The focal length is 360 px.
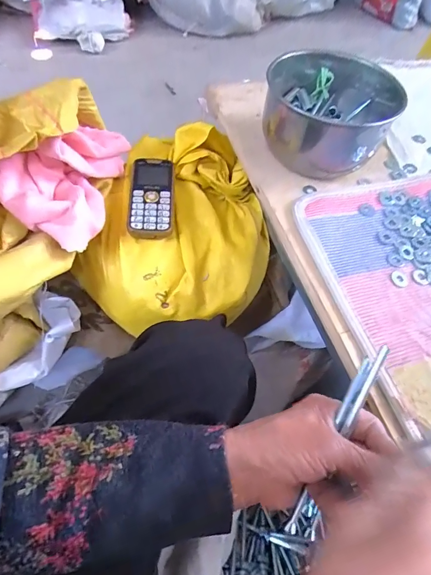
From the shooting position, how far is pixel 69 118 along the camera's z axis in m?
0.414

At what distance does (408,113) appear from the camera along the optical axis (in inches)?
23.10

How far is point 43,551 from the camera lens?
261 millimetres

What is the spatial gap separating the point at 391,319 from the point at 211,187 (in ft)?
1.062

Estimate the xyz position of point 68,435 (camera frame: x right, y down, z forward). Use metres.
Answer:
(-0.117, 0.118, 0.290)

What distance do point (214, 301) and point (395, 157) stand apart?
13.25 inches

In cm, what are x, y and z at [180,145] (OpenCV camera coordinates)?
(-5.2, -21.1, 54.2)

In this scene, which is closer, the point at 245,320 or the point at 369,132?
the point at 369,132

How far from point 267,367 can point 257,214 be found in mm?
252

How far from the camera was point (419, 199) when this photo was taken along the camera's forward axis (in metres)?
0.466

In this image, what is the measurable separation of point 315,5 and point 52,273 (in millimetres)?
2623

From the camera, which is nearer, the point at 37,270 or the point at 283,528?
the point at 283,528

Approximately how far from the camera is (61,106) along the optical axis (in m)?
0.407

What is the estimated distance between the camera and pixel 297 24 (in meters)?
2.278

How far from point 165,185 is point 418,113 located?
1.451ft

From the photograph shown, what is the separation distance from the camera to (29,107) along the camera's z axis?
0.408m

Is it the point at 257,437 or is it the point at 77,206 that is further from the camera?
the point at 77,206

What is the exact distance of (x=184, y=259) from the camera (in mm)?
473

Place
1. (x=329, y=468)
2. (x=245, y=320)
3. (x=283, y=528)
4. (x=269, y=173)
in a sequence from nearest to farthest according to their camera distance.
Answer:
(x=329, y=468) < (x=283, y=528) < (x=269, y=173) < (x=245, y=320)

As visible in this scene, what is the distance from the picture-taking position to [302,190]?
0.458 metres

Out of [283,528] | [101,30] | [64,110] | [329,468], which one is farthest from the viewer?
[101,30]

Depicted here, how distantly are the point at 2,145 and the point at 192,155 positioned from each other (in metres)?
0.241

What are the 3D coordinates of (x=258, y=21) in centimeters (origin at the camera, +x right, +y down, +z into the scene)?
(25.3, -155.3, 212.5)
